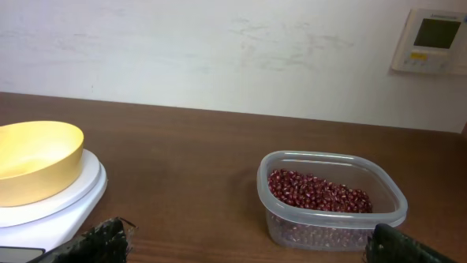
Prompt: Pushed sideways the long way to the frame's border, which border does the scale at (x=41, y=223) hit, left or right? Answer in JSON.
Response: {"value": "right"}

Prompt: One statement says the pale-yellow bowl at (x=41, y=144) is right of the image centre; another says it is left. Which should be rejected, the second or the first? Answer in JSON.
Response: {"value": "the first"}

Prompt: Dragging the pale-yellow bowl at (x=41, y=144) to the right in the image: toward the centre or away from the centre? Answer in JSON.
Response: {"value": "toward the centre"}

